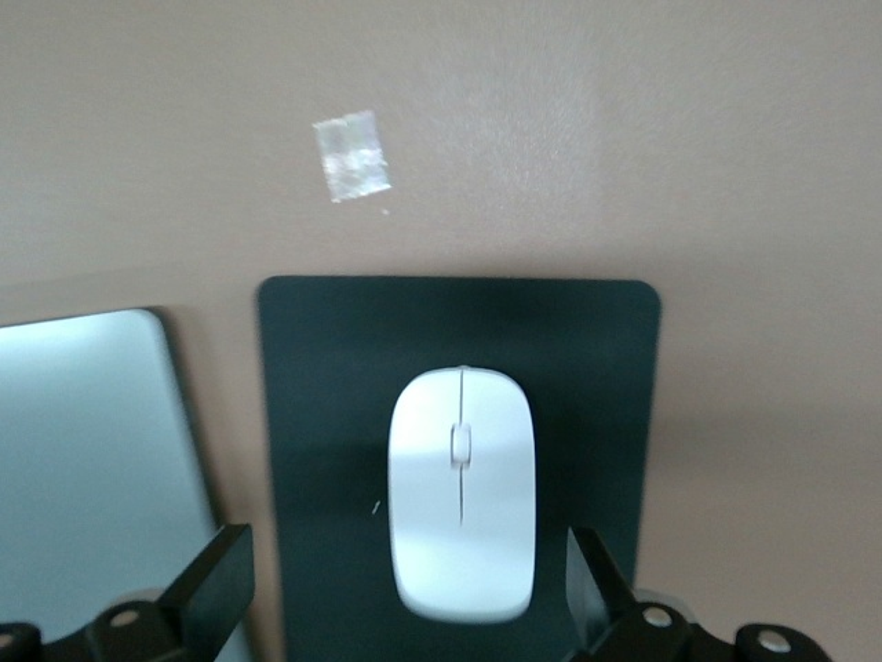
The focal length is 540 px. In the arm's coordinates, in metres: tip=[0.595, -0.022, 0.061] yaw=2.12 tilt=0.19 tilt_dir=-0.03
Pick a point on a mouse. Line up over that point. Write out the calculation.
Mouse: at (462, 488)
Where the gripper would land: (434, 457)
Gap right in the picture ≈ 0.011 m
Gap up in the picture ≈ -0.014 m
Picture right, in the arm's axes = (cos(yaw), sin(yaw)) = (cos(2.12), sin(2.12)) = (-0.522, 0.853)
Picture up, in the arm's axes = (-sin(yaw), cos(yaw)) = (-0.853, -0.522)
Move = gap right × picture right + gap up × picture up = 0.011 × (-0.522, 0.853) + (-0.014) × (-0.853, -0.522) = (0.006, 0.017) m
Goal = tip + move = (0.595, -0.022) + (0.006, 0.017) = (0.601, -0.005) m
Distance to move = √(0.006² + 0.017²) = 0.018 m
Lined up before the move (within 0.02 m)? 0.018 < 0.02, so yes
